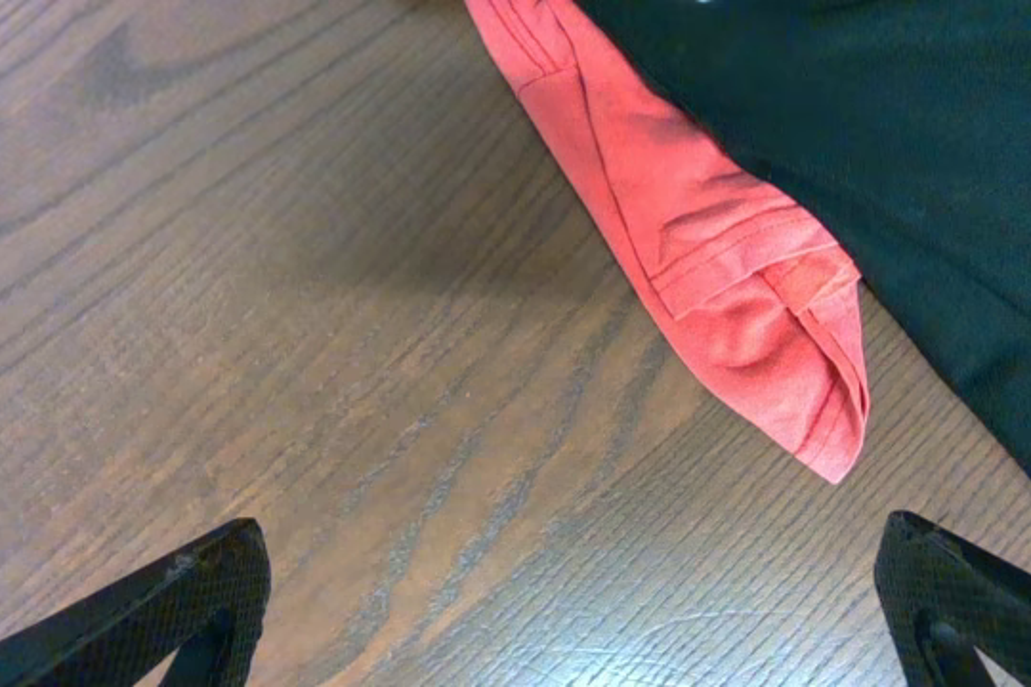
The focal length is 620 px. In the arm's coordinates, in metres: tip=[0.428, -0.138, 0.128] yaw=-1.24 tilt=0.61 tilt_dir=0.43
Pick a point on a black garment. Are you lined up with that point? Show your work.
Black garment: pixel (961, 123)
Going straight down, the gripper lands at: (595, 499)
Offset right in the image ≈ 0.136 m
Offset up in the image ≈ 0.137 m
Image right, in the arm's axes = (cos(yaw), sin(yaw)) = (cos(-1.24), sin(-1.24)) = (0.325, -0.946)
Image up, in the arm's axes = (-sin(yaw), cos(yaw)) = (0.946, 0.325)
Move = offset right * image right + offset up * image up = 0.136 * (0.325, -0.946) + 0.137 * (0.946, 0.325) = (0.174, -0.084) m
Goal = tip + move = (0.428, -0.138) + (0.174, -0.084) = (0.602, -0.222) m
Length of the move = sqrt(0.174^2 + (-0.084)^2) = 0.193 m
Lined up (within 0.02 m)? 0.193 >= 0.02, so no
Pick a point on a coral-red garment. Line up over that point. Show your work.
Coral-red garment: pixel (739, 270)
Going straight down, the gripper lands at: (595, 499)
Offset right in the image ≈ 0.050 m
Offset up in the image ≈ 0.079 m
Image right, in the arm's axes = (cos(yaw), sin(yaw)) = (cos(-1.24), sin(-1.24)) = (0.325, -0.946)
Image up, in the arm's axes = (-sin(yaw), cos(yaw)) = (0.946, 0.325)
Move = offset right * image right + offset up * image up = 0.050 * (0.325, -0.946) + 0.079 * (0.946, 0.325) = (0.091, -0.022) m
Goal = tip + move = (0.428, -0.138) + (0.091, -0.022) = (0.519, -0.160) m
Length of the move = sqrt(0.091^2 + (-0.022)^2) = 0.094 m
Lined up before the move (within 0.02 m)? 0.094 >= 0.02, so no
